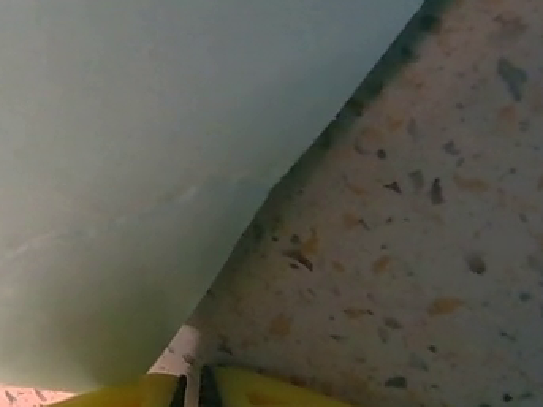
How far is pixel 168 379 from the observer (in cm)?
8.5

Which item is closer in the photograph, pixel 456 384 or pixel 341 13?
pixel 341 13

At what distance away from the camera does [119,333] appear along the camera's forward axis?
7.8 centimetres

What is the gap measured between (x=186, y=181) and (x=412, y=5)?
0.093 feet

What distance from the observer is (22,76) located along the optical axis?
0.048 meters

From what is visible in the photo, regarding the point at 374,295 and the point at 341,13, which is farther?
the point at 374,295

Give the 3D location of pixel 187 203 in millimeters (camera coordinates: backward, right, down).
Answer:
(-68, -9, 0)

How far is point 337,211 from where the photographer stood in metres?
0.079

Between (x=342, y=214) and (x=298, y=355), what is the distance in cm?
2.1

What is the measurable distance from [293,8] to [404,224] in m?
0.032

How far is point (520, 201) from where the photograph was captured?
71 millimetres

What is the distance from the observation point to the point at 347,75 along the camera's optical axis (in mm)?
65

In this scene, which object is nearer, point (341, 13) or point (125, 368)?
point (341, 13)

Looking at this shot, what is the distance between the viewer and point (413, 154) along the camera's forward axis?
0.073 metres

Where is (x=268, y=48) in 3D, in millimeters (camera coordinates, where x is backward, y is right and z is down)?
(-57, 0, -14)

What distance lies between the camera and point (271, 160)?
0.067 meters

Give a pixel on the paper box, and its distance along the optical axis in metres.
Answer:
[67, 65], 0.049 metres
